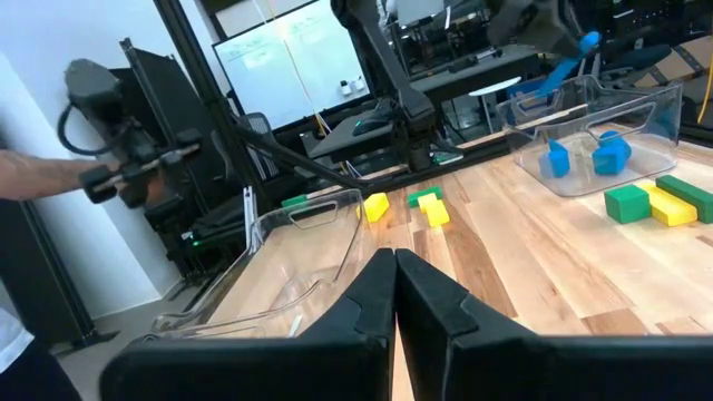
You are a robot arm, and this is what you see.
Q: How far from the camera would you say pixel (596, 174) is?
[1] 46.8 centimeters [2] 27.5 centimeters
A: [1]
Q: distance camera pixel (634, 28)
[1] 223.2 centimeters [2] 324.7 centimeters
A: [1]
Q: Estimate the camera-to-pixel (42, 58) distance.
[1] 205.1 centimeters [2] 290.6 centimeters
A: [1]
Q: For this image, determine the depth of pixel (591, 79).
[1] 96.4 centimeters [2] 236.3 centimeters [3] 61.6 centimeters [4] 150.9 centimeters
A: [3]
